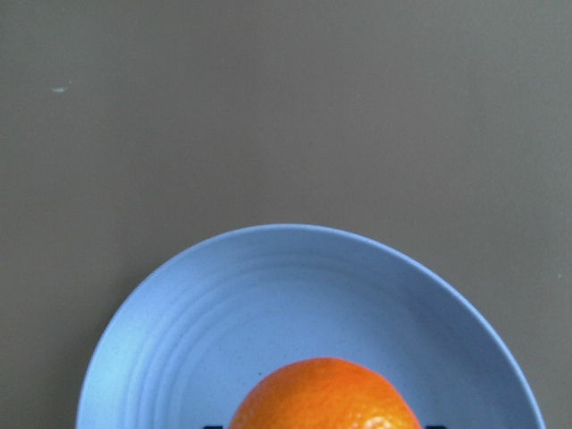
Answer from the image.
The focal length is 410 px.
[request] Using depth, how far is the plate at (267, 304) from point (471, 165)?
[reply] 0.129 meters.
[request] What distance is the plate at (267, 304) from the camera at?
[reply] 0.223 meters.
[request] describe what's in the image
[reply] A shiny, rounded orange object sits on a round blue dish on a plain grey-brown surface, partly cut off at the bottom of the frame.
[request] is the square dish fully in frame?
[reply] The dish is round, not square, and it's cut off at the bottom of the frame.
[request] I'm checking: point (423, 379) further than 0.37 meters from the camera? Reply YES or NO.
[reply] NO.
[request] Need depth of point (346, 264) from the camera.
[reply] 0.207 meters.
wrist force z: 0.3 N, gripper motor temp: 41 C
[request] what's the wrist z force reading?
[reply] 0.3 N
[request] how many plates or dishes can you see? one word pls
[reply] One
